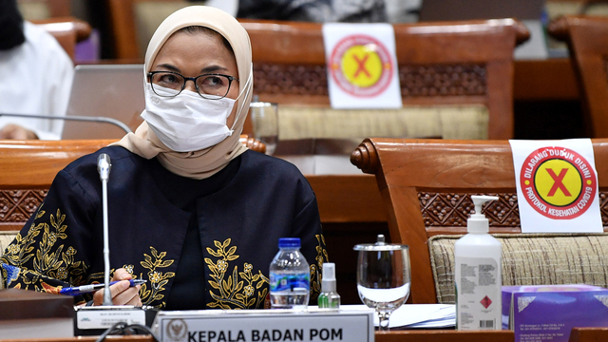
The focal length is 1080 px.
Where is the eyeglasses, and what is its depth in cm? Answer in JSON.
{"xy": [199, 83], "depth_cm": 189.8}
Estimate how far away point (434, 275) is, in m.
1.915
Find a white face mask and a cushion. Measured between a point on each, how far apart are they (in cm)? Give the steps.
White face mask: pixel (187, 119), depth ≈ 187.7 cm
Cushion: pixel (383, 122), depth ≈ 270.6 cm
Offset in the image plane ≈ 40.3 cm
Depth offset = 270.6 − 187.7 = 82.9 cm
Distance = √(offset in the image plane² + depth offset²) = √(40.3² + 82.9²) = 92.2 cm
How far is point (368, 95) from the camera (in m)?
2.720
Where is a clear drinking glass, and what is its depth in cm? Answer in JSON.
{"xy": [383, 277], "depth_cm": 152.8}
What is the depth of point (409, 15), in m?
3.248
